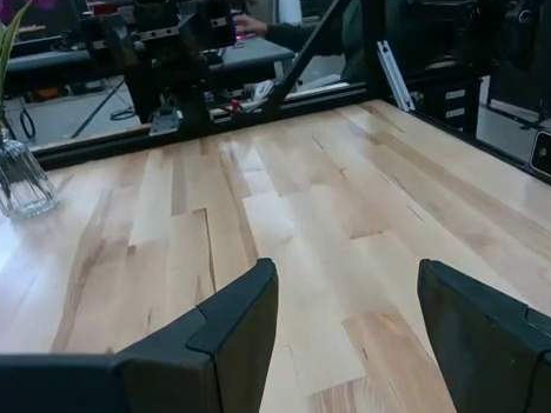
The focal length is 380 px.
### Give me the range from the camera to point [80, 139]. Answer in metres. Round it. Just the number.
0.78

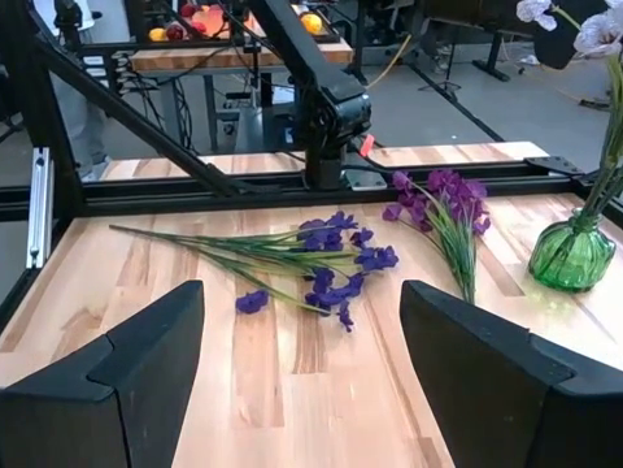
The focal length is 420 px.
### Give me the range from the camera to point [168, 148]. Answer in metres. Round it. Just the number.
0.53

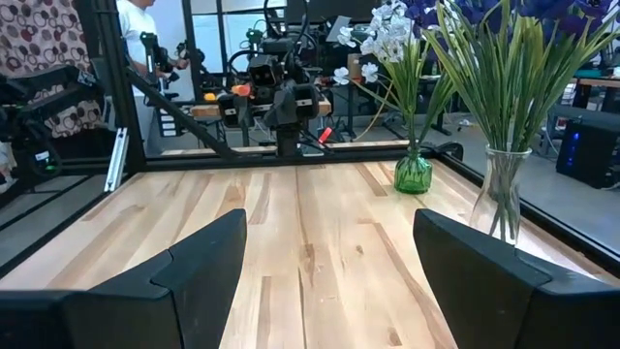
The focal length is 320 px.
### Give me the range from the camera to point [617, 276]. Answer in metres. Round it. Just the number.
0.35

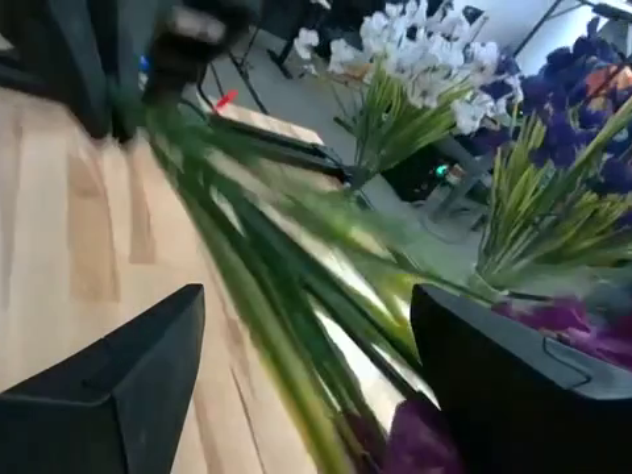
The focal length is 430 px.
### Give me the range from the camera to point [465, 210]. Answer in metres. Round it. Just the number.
3.79

